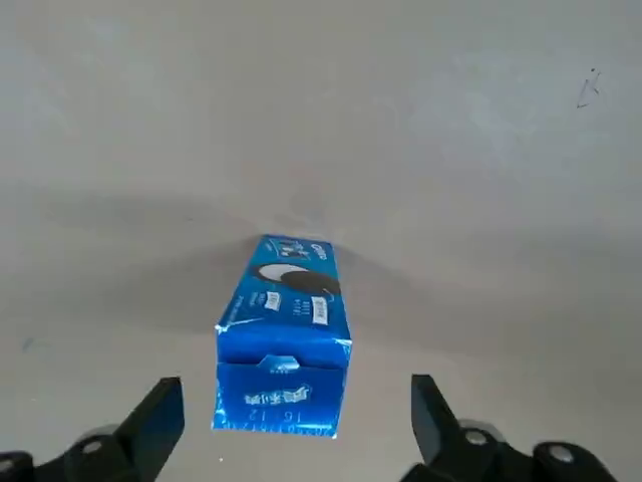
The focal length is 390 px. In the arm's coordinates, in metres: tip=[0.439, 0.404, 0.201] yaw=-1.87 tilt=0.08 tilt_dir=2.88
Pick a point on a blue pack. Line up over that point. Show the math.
Blue pack: at (284, 341)
Going straight down, the gripper lands at: (303, 359)
Offset right in the image ≈ -0.008 m
Offset up in the image ≈ 0.008 m
Image right, in the arm's axes = (cos(yaw), sin(yaw)) = (cos(-1.87), sin(-1.87)) = (-0.295, -0.956)
Image up, in the arm's axes = (-sin(yaw), cos(yaw)) = (0.956, -0.295)
Move = offset right × image right + offset up × image up = -0.008 × (-0.295, -0.956) + 0.008 × (0.956, -0.295) = (0.010, 0.005) m
New position = tip + move = (0.439, 0.404) + (0.010, 0.005) = (0.449, 0.409) m
Length of the move = √(0.010² + 0.005²) = 0.011 m
Lined up already (within 0.02 m)? 0.011 < 0.02, so yes
